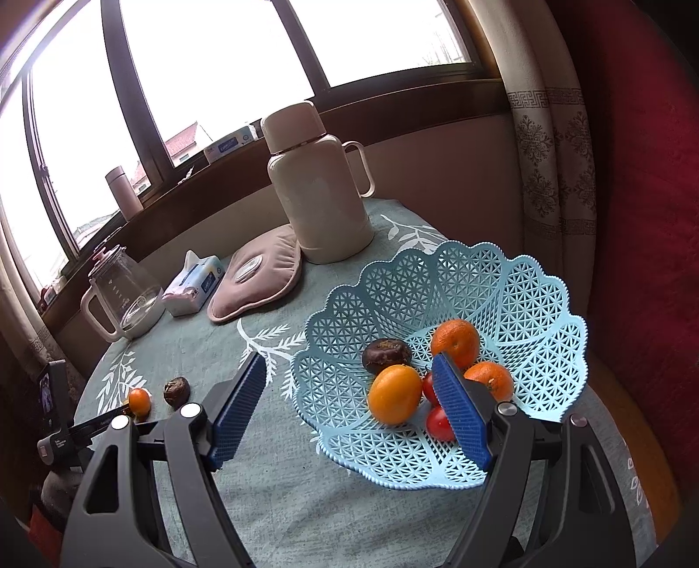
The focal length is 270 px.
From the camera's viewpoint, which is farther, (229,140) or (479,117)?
(479,117)

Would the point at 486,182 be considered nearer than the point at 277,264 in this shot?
No

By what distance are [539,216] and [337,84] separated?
70.1 centimetres

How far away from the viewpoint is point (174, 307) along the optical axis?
44.4cm

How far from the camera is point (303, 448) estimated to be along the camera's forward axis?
188mm

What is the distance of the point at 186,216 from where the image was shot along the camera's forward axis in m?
0.574

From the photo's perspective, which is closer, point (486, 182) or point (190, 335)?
point (190, 335)

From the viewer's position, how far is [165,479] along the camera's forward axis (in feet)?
0.593

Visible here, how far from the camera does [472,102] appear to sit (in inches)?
21.39

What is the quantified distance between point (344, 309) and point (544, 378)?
180 millimetres

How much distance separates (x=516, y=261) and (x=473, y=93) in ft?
2.088

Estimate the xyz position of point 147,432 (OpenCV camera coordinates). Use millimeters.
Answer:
(-70, 51, 65)

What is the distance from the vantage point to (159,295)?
0.509 meters

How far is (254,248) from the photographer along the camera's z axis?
44.4 centimetres

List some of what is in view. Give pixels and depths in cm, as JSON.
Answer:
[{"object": "blue lattice basket", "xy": [524, 289], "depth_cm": 19.1}]

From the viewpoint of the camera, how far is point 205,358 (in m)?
0.325

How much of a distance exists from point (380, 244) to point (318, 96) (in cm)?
49.8

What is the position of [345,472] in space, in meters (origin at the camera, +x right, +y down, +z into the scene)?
(0.000, 0.134, 0.162)
